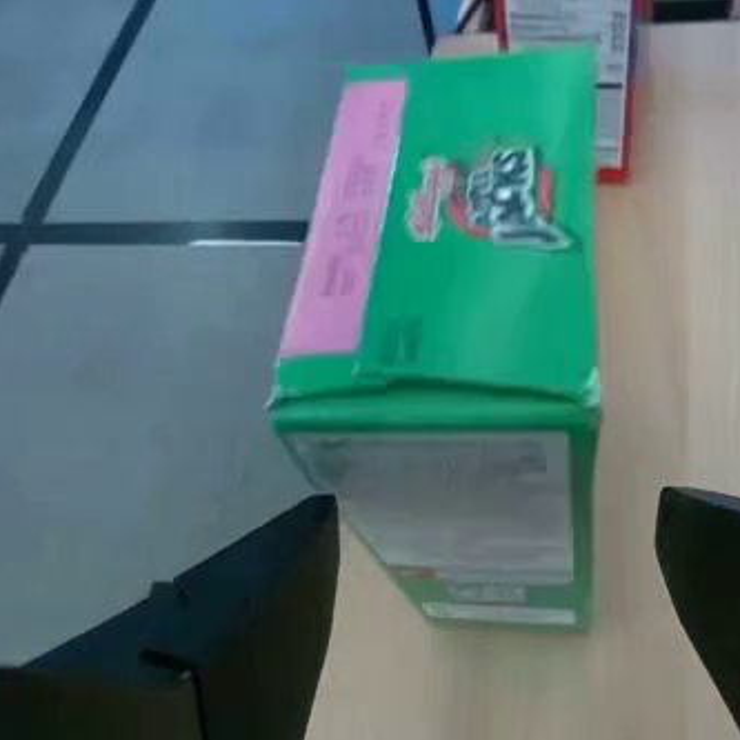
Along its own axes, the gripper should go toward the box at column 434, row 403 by 0.4 inches left and 1.0 inches up.
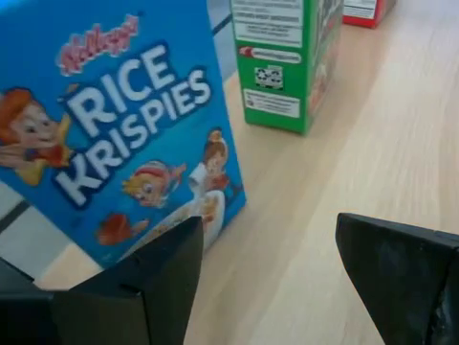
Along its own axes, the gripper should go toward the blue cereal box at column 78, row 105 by 2.0 inches left and 1.8 inches up.
